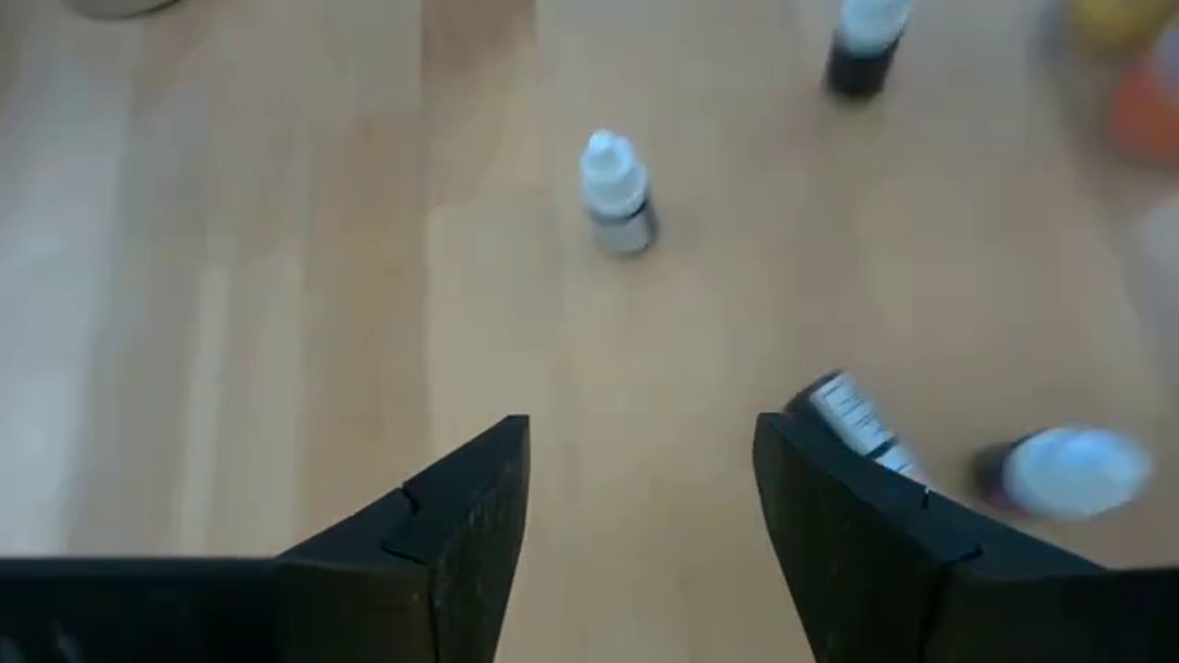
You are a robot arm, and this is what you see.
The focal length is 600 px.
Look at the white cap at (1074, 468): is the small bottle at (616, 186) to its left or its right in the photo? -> left
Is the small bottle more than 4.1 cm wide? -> No
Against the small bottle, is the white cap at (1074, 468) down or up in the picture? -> down
